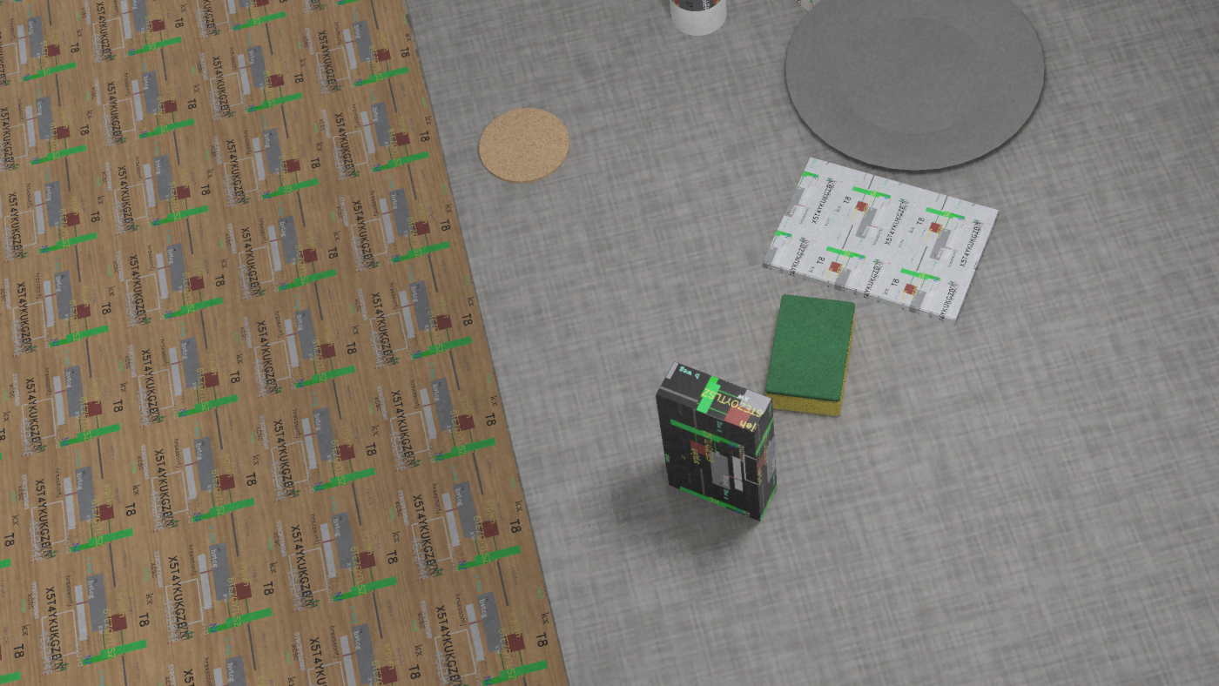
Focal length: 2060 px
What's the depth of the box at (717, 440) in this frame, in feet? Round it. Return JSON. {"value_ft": 6}
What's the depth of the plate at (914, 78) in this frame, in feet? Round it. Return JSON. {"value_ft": 7}
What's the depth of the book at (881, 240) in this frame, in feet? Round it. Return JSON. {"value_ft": 7}
